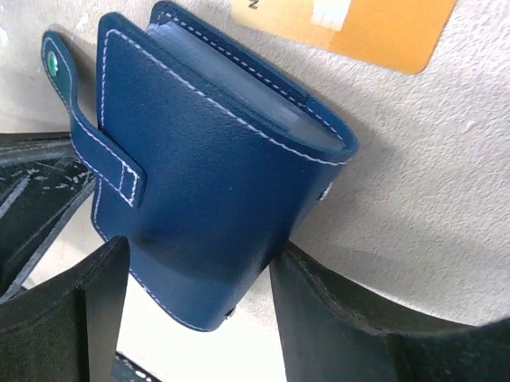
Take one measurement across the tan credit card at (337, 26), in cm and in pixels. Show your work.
Actual size ~ 4.8 cm
Opposite edges: (249, 26), (443, 26)
Size in the image = 443 - 249 = 194 px
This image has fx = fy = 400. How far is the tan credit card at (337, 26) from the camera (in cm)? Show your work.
Distance = focal length * actual size / size in the image = 400 * 4.8 / 194 = 9.9 cm
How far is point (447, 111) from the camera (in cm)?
9.7
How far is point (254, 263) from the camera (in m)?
0.126
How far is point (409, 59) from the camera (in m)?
0.095
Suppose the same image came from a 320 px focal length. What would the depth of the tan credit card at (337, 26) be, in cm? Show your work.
Distance = focal length * actual size / size in the image = 320 * 4.8 / 194 = 7.9 cm
